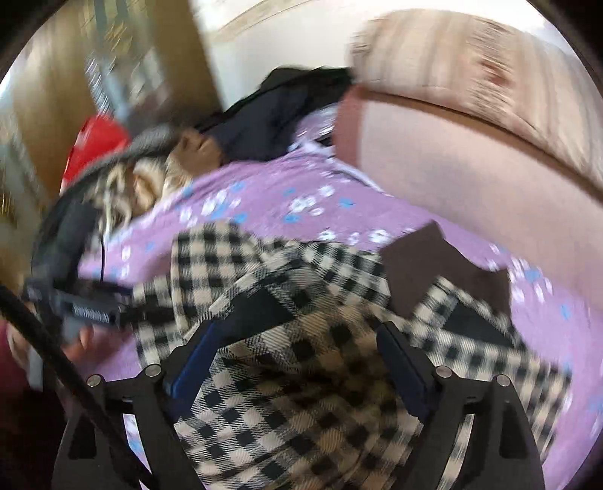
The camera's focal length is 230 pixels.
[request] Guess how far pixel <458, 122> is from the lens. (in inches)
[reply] Roughly 9.3 inches.
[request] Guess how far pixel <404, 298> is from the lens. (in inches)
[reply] Roughly 8.7 inches.
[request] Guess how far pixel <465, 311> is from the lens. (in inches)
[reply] Roughly 7.3 inches.
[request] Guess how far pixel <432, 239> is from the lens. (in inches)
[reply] Roughly 9.6 inches.
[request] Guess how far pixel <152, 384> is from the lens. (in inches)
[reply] Roughly 2.4 inches.
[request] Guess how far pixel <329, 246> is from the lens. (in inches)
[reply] Roughly 11.6 inches.
